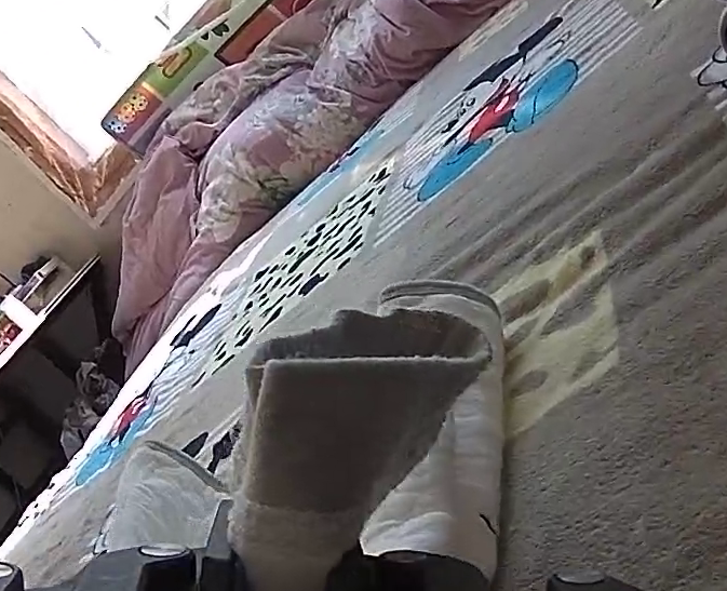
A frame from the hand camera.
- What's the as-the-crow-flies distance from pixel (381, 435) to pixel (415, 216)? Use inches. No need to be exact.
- 23 inches.
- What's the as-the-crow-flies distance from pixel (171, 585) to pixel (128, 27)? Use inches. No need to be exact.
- 79 inches.
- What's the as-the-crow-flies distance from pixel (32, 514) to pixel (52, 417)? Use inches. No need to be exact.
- 56 inches.
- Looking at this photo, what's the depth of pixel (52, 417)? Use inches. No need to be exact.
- 94 inches.
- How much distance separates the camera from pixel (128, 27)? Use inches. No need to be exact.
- 74 inches.
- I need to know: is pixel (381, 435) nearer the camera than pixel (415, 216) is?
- Yes.
